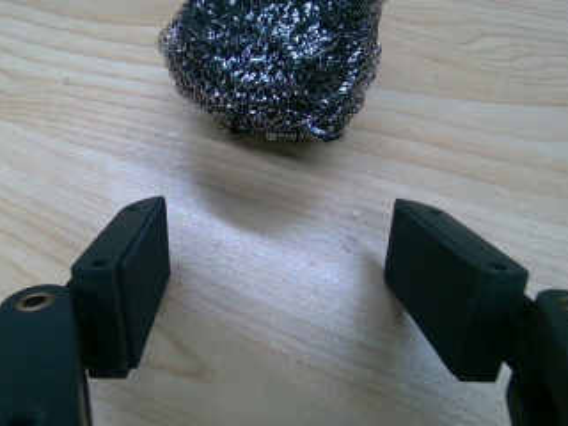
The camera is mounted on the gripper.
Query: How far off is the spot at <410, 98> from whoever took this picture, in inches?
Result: 5.7 inches
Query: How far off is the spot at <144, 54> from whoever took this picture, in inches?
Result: 5.7 inches
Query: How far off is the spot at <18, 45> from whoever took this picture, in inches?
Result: 5.6 inches
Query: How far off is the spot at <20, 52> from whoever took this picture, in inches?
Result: 5.5 inches
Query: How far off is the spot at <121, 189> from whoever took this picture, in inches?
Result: 4.6 inches
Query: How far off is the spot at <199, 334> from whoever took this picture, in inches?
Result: 3.9 inches
